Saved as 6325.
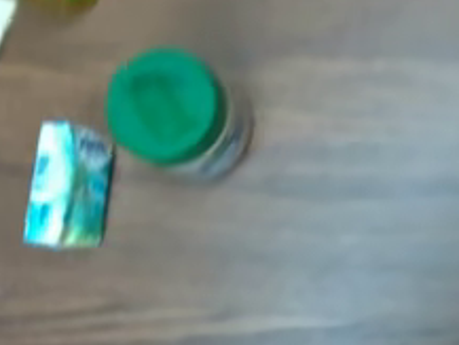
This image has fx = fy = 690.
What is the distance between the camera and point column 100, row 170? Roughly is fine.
46 centimetres
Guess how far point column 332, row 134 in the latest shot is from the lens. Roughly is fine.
44 centimetres
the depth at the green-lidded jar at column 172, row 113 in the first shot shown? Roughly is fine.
38 centimetres
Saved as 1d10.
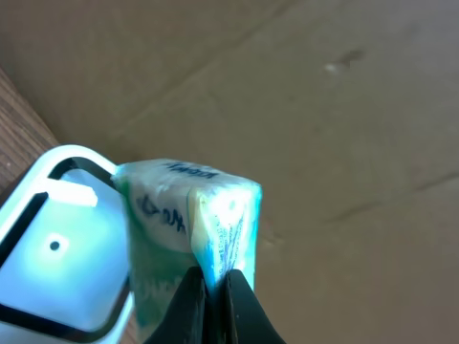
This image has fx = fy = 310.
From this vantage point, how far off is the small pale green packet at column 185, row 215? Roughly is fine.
9 centimetres
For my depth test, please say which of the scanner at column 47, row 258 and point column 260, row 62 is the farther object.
point column 260, row 62
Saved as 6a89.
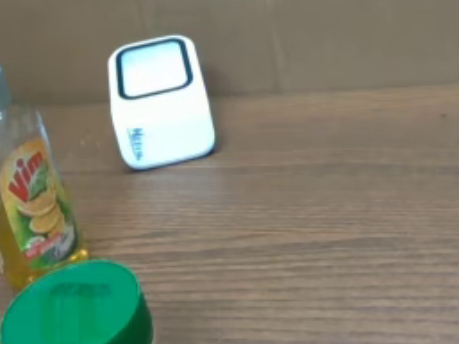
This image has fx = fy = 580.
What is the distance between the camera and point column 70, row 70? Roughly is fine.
73 centimetres
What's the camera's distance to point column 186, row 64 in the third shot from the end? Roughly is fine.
38 centimetres
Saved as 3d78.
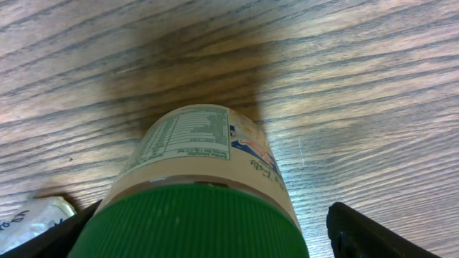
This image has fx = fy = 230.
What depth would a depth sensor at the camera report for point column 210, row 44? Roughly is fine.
10 centimetres
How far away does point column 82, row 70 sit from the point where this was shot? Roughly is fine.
10 centimetres
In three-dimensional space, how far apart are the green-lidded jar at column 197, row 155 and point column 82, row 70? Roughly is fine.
7 centimetres
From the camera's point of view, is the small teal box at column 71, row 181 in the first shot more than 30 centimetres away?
yes
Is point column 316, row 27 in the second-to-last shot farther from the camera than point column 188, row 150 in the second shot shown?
yes
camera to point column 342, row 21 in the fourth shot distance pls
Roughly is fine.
10 centimetres
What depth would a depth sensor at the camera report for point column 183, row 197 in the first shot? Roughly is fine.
46 centimetres
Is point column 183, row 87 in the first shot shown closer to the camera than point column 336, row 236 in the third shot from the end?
no
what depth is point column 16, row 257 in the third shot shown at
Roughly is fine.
39 centimetres
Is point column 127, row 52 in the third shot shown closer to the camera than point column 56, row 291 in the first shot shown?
no
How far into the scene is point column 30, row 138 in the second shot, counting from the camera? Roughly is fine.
24 centimetres
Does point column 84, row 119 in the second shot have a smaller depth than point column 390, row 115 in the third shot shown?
yes
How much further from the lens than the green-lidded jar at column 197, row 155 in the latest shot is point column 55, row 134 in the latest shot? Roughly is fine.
5 centimetres
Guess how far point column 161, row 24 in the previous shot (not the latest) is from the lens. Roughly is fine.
65 centimetres
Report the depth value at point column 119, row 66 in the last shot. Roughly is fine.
10 centimetres
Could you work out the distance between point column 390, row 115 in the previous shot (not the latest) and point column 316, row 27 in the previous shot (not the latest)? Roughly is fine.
12 centimetres
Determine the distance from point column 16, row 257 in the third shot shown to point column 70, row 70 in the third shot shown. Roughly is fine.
39 centimetres
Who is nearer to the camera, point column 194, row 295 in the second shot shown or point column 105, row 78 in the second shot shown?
point column 194, row 295 in the second shot shown
